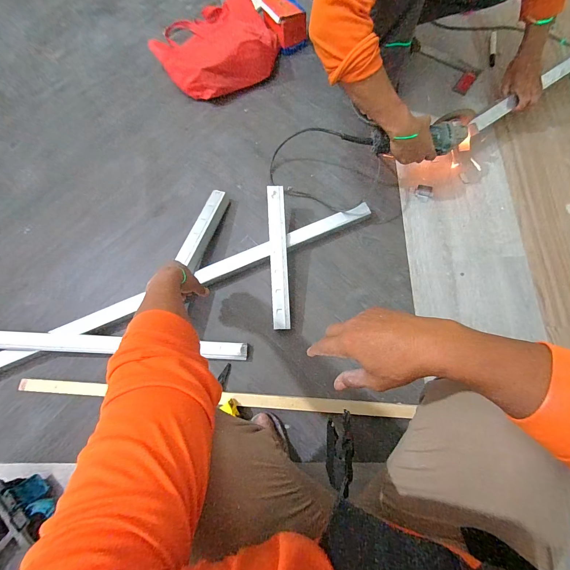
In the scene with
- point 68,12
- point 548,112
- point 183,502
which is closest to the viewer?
point 183,502

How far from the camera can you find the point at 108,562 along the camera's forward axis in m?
0.182

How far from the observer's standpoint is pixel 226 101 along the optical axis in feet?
2.996

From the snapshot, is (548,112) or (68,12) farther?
(68,12)

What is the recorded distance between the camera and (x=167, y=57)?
2.912 feet

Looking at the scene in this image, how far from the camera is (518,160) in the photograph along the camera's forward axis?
77.3 cm

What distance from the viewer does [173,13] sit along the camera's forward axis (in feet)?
3.368

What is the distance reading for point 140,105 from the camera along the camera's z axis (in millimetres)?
923

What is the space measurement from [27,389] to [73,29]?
1208mm

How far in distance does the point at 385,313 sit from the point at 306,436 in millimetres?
445

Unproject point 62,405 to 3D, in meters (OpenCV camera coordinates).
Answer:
(-0.527, 0.285, 0.734)

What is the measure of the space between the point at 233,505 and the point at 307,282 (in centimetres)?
51.6

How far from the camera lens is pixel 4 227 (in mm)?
860

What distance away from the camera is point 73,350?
28.66 inches

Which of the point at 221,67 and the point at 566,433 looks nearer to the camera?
the point at 566,433

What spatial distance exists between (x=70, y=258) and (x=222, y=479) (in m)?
0.775

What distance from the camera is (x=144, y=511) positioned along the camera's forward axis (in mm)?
212

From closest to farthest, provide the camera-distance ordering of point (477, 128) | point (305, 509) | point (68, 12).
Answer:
1. point (305, 509)
2. point (477, 128)
3. point (68, 12)

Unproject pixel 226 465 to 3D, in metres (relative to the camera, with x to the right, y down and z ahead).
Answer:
(-0.059, 0.186, 0.309)

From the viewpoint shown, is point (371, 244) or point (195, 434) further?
point (371, 244)

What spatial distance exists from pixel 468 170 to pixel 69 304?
113.0 centimetres

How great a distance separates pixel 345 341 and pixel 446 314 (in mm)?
500

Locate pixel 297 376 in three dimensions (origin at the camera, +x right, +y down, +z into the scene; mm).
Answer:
(34, 217, 696)
